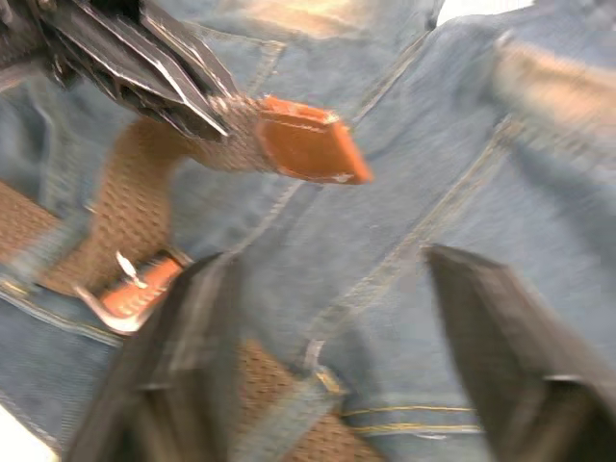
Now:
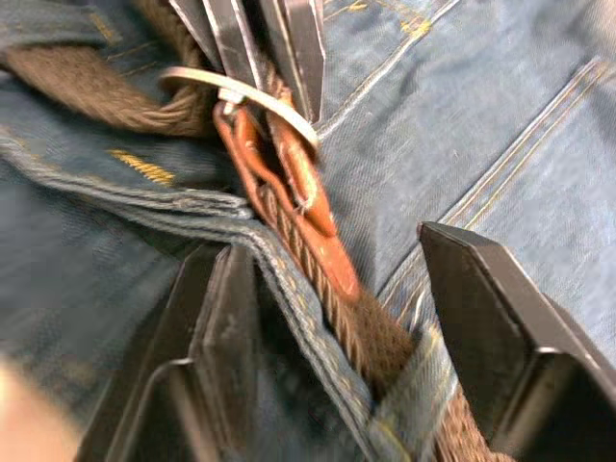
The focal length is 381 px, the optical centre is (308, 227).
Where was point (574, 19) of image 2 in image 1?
[482, 90]
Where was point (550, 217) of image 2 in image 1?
hidden
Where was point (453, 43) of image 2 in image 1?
[375, 136]
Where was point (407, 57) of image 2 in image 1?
hidden
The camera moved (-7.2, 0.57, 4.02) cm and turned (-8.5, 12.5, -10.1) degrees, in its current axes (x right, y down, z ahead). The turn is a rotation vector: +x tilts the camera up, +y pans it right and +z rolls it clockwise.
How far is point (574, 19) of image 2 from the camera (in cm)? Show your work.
Same point in image 1: (482, 90)
Lens distortion: small
With the camera's turn undone = (482, 90) rotated by (8.5, -12.5, 10.1) degrees = (422, 62)
Parallax in x = 422 - 574 = -152 px
Pixels from centre = 422 - 308 = 114 px
Depth = (focal length * move right - pixels from centre * move ahead) / parallax = (381 * (-7.2) - 114 * 4.02) / (-152) = (-2743.2 - 458.28) / (-152) = -3201.48 / (-152) = 21.1 cm
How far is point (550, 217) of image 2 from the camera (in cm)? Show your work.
Same point in image 1: hidden, so can't triangulate
Depth ≈ 16.9 cm
